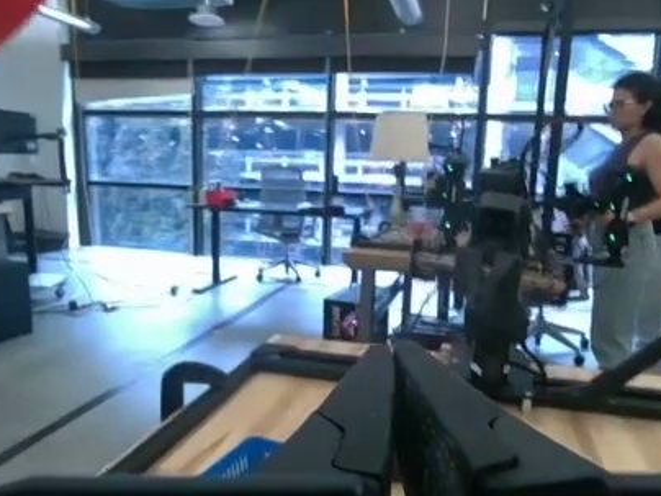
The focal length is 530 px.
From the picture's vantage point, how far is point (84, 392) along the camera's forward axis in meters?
2.705

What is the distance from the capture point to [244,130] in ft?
16.615

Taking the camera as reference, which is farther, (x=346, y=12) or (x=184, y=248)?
(x=184, y=248)

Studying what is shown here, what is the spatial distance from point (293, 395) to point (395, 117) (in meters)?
1.690

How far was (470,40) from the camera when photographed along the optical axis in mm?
4558

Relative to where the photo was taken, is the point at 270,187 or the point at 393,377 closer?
the point at 393,377

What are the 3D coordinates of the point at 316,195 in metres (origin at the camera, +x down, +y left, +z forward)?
(-0.478, 0.126, 4.940)

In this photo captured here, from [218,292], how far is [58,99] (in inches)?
94.94

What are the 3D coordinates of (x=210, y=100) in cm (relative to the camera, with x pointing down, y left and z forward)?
(-138.4, 113.2, 509.9)

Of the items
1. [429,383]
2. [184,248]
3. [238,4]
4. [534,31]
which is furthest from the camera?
[184,248]

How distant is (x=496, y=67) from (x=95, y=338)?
3.783m

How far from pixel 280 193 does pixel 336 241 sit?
2.202ft

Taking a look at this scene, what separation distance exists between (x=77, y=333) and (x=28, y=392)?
92.1 centimetres

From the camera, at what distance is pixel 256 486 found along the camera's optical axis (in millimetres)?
34

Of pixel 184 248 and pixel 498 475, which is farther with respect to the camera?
pixel 184 248

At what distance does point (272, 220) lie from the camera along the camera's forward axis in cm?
501.4

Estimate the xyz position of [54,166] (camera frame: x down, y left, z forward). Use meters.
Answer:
(-0.690, 2.340, 4.586)

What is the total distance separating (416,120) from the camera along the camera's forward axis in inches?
87.42

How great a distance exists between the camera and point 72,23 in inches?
191.34

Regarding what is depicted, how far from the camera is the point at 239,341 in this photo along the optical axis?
351.8 centimetres

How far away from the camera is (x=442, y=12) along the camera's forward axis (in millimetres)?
4557

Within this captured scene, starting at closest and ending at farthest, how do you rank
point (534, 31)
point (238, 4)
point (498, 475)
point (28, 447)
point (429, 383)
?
1. point (498, 475)
2. point (429, 383)
3. point (28, 447)
4. point (534, 31)
5. point (238, 4)

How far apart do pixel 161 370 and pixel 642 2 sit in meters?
4.422
